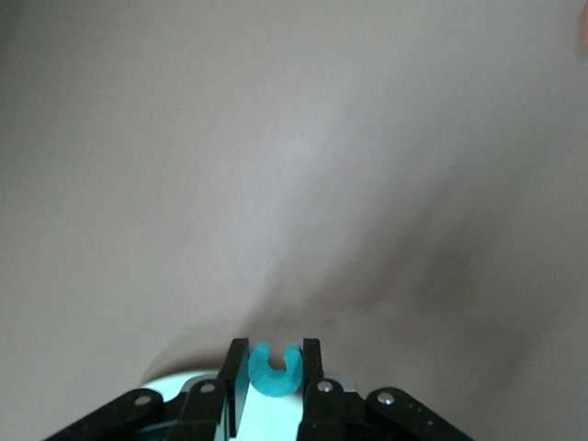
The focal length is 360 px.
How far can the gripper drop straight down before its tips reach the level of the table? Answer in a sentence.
To bring its tips level with the table, the hand must descend 5.6 cm.

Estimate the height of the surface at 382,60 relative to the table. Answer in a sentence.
The surface at 382,60 is 0.0 cm above the table.

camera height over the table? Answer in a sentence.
The camera is 21.3 cm above the table.

